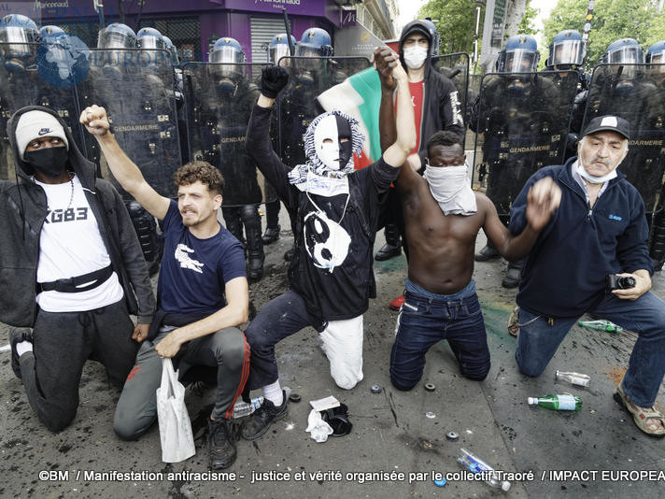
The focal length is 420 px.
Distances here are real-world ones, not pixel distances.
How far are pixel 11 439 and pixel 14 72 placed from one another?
137 inches

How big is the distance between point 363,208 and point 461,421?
146cm

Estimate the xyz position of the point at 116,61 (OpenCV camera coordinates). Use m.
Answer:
(-2.12, -1.84, 4.04)

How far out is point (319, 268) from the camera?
2694 mm

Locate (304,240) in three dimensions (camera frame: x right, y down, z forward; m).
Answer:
(-0.19, -0.06, 2.73)

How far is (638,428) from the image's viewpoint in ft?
8.45

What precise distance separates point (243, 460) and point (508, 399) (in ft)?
5.76

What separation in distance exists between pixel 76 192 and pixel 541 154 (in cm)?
440

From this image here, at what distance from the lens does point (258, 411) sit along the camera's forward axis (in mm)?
2559

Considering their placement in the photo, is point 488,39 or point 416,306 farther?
point 488,39

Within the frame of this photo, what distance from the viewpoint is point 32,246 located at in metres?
2.32

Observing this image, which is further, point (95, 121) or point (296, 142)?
point (296, 142)

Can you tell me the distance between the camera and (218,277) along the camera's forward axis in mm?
2519

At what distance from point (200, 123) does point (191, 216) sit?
232 centimetres

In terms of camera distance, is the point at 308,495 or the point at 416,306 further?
the point at 416,306

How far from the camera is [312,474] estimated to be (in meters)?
2.22

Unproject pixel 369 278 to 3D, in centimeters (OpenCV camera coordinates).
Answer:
(25, 20, 285)

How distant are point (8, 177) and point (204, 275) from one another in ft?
10.8

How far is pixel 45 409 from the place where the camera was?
241cm

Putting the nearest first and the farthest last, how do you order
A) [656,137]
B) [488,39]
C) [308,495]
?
[308,495] → [656,137] → [488,39]

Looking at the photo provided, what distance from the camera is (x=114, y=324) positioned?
256 centimetres

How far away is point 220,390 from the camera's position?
2326 mm

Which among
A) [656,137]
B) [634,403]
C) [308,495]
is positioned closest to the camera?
[308,495]
